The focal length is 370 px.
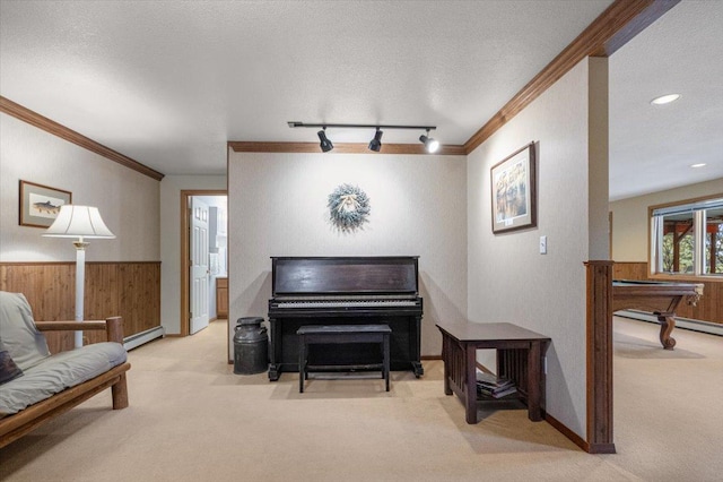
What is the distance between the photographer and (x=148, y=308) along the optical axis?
495 centimetres

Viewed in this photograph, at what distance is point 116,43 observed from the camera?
6.84 feet

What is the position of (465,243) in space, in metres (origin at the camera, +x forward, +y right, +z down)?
(4.00, 1.12, 0.03)

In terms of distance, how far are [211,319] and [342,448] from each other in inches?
211

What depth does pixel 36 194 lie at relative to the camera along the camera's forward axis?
10.5ft

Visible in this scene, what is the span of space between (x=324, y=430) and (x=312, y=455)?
308 millimetres

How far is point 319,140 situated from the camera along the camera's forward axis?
383 cm

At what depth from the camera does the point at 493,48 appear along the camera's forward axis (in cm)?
215

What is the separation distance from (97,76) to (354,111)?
5.84 ft

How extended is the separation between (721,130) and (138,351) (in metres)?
6.63

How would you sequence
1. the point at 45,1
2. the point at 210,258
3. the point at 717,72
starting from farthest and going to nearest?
the point at 210,258
the point at 717,72
the point at 45,1

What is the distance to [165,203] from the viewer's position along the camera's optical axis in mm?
5352

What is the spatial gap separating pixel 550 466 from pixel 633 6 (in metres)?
2.27

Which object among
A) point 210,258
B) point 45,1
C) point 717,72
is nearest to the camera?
point 45,1

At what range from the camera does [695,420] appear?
8.23 ft

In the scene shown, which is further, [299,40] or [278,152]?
[278,152]

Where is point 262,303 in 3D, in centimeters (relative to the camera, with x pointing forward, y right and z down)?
(384, -101, 64)

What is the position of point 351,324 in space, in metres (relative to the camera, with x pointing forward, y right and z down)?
(3.58, -0.09, 0.79)

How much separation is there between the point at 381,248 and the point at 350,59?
6.73 feet

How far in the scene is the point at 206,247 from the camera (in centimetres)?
603

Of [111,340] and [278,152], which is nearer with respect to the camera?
[111,340]

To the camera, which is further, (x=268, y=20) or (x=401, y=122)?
(x=401, y=122)

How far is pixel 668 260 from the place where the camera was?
6723 mm
